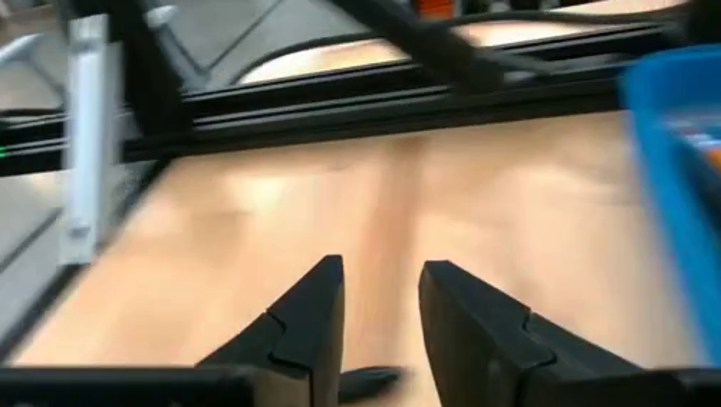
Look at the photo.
Tell me which of pixel (x=173, y=301) and pixel (x=427, y=48) sits nearer to the lens.
Options: pixel (x=173, y=301) | pixel (x=427, y=48)
pixel (x=173, y=301)
Pixel (x=655, y=324) is how far from the camera?
Options: 24.4 inches | 6.4 inches | 12.5 inches | 3.2 inches
6.4 inches
Quick one: pixel (x=703, y=51) nearer the lens than pixel (x=467, y=65)?
Options: No | Yes
Yes
